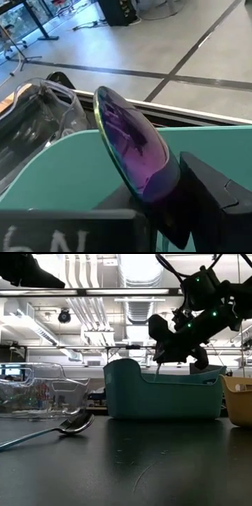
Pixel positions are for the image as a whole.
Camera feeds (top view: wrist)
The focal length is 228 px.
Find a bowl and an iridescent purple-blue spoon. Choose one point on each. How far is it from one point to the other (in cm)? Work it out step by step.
Bowl: pixel (157, 183), depth ≈ 7.2 cm
Iridescent purple-blue spoon: pixel (134, 153), depth ≈ 7.2 cm
Gap across the image ≈ 1.2 cm
Depth gap = 7.2 − 7.2 = 0.0 cm
Straight-line distance = √(gap across the image² + depth gap²) = √(1.2² + 0.0²) = 1.2 cm
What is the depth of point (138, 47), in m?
2.570
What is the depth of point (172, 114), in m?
0.339
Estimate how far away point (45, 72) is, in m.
2.974
